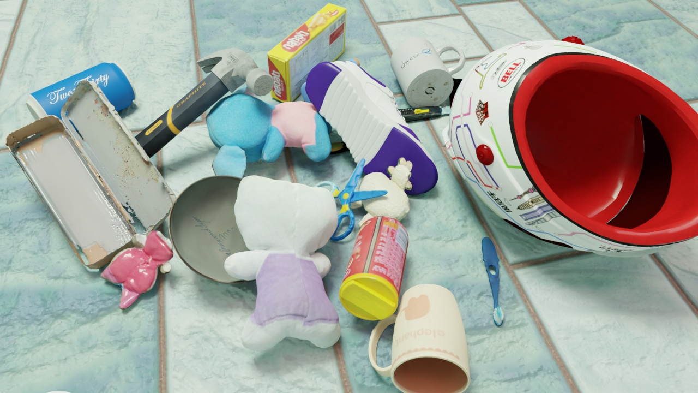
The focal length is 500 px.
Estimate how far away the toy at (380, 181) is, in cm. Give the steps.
Edge pixels: (399, 158), (399, 220)
Actual span ≈ 8.8 cm
Apparent span = 220 - 158 = 62 px
Depth = focal length × actual span / apparent span = 500 × 8.8 / 62 = 71.0 cm
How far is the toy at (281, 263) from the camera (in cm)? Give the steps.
Edge pixels: (260, 176), (263, 351)
Actual span ≈ 20.5 cm
Apparent span = √((263 - 260)² + (351 - 176)²) = 175 px
Depth = focal length × actual span / apparent span = 500 × 20.5 / 175 = 58.6 cm
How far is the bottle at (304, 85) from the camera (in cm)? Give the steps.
Edge pixels: (302, 100), (358, 58)
Actual span ≈ 12.3 cm
Apparent span = √((358 - 302)² + (100 - 58)²) = 70 px
Depth = focal length × actual span / apparent span = 500 × 12.3 / 70 = 87.9 cm
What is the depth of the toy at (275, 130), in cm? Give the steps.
Edge pixels: (208, 133), (329, 133)
Actual span ≈ 18.1 cm
Apparent span = 329 - 208 = 121 px
Depth = focal length × actual span / apparent span = 500 × 18.1 / 121 = 74.8 cm
